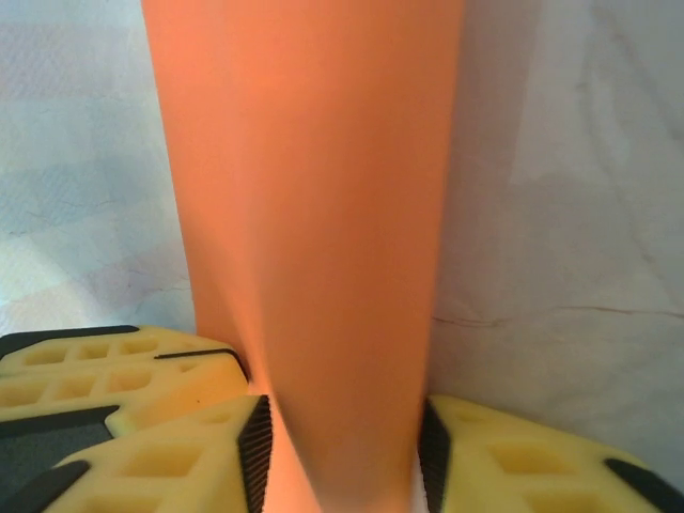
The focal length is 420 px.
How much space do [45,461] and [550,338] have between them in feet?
0.343

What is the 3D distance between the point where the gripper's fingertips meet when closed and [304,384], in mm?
12

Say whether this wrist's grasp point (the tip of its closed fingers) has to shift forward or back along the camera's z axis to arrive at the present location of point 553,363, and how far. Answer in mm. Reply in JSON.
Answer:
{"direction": "back", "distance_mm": 20}

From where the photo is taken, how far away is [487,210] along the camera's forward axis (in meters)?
0.070

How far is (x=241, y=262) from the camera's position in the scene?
104 mm

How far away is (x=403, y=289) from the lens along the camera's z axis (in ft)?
0.262

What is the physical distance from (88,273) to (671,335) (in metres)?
0.198

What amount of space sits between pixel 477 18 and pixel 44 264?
0.753 feet

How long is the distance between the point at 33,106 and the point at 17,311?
182 millimetres

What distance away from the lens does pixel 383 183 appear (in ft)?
0.238

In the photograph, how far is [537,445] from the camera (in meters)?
0.068

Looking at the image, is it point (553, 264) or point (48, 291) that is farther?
point (48, 291)

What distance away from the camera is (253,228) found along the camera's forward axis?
0.093m

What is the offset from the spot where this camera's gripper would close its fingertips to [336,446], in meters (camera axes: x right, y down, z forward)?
(-0.002, 0.009, 0.005)

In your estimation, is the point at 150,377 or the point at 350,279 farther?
the point at 150,377

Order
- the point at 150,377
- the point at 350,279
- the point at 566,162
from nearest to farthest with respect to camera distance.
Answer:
the point at 566,162 → the point at 350,279 → the point at 150,377

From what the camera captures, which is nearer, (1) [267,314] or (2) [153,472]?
(2) [153,472]

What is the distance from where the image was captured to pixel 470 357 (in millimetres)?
82

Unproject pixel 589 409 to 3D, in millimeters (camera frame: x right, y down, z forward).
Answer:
(43, 26, 71)

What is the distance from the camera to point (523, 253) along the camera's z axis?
0.069 m

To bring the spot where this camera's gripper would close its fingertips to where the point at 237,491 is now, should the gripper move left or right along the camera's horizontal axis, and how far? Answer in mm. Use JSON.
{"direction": "left", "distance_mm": 18}

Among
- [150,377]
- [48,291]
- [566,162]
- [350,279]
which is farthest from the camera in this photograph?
[48,291]

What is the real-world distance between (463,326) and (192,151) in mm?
78

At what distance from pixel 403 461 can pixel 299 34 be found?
9.1 centimetres

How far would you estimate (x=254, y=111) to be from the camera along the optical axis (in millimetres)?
82

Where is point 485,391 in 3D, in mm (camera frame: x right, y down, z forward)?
(29, 26, 83)

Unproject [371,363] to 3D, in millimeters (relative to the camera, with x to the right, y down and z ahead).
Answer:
(7, 22, 86)
